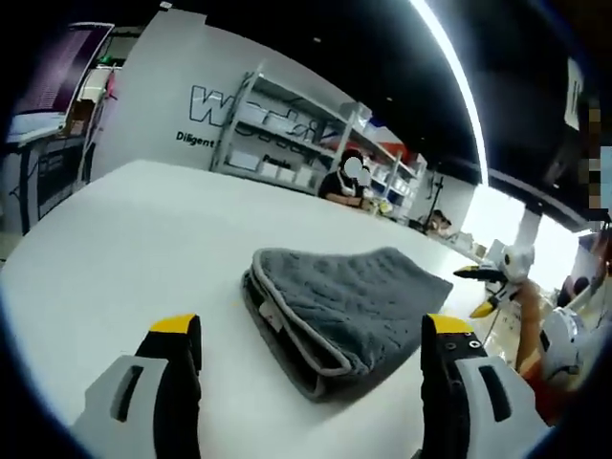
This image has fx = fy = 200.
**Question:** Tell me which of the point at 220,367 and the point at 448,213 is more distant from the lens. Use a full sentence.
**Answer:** Between the point at 220,367 and the point at 448,213, the more distant from the lens is the point at 448,213.

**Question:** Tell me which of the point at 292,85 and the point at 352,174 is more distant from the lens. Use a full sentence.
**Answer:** Between the point at 292,85 and the point at 352,174, the more distant from the lens is the point at 292,85.

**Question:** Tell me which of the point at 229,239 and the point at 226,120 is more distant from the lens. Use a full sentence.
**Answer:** Between the point at 229,239 and the point at 226,120, the more distant from the lens is the point at 226,120.

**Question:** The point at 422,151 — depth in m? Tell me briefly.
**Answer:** The camera is separated from the point at 422,151 by 4.50m.

